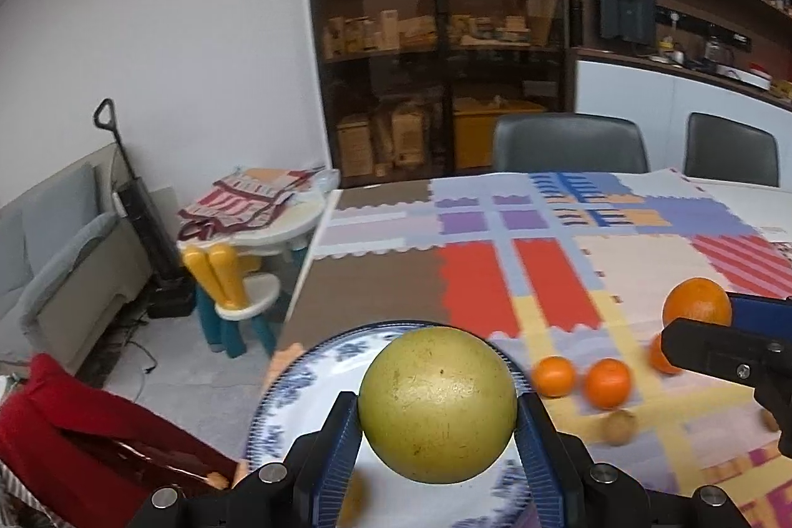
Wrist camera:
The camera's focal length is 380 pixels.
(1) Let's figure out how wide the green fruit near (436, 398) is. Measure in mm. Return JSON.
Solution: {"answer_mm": 46}
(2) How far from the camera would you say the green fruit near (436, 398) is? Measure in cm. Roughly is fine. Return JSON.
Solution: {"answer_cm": 10}
